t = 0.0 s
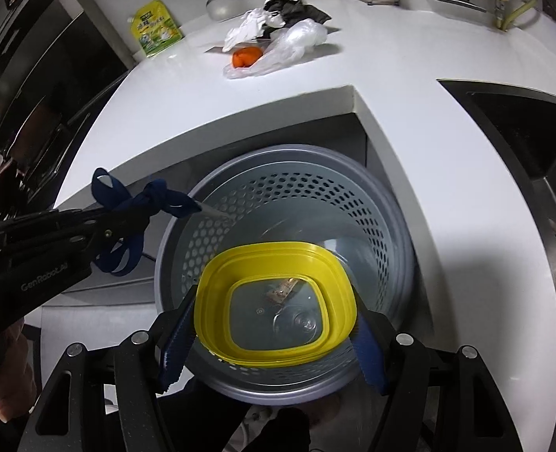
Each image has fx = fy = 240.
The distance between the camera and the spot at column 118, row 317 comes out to 0.983 metres.
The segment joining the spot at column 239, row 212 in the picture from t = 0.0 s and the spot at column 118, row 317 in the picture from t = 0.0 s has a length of 1.126 metres.
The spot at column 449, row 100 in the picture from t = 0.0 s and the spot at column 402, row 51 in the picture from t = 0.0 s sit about 0.110 metres from each other.
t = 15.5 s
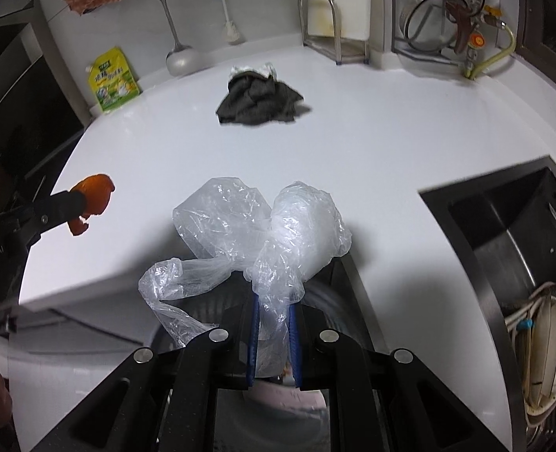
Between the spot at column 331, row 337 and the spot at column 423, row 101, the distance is 0.415 metres.
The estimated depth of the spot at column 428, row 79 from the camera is 0.375 metres.
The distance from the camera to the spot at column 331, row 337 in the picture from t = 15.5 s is 0.074 metres.
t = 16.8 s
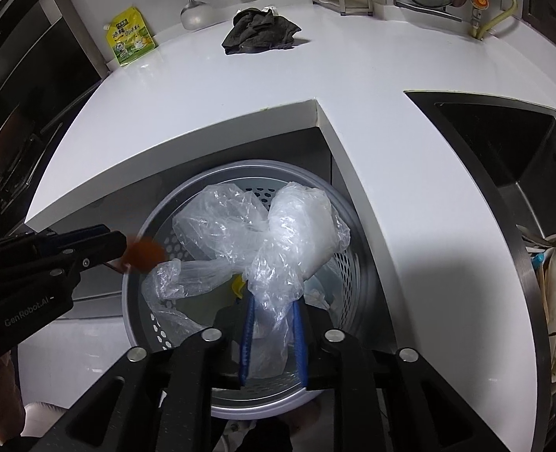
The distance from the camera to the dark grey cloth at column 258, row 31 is 0.262 metres.
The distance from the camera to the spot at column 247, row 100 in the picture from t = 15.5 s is 0.276 metres.
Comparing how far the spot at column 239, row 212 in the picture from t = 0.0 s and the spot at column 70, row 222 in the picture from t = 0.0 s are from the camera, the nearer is the spot at column 70, row 222 in the picture from t = 0.0 s.
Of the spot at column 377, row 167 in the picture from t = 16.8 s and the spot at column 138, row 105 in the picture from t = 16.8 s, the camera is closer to the spot at column 377, row 167 in the picture from t = 16.8 s.
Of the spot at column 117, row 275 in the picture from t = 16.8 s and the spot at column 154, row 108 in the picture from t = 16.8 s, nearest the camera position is the spot at column 154, row 108 in the picture from t = 16.8 s.
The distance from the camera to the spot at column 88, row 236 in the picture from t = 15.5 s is 0.242 metres.
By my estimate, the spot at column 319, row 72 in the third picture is 0.231 metres from the camera.
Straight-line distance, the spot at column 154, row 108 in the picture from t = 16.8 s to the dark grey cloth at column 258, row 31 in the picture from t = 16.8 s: 0.183 metres.
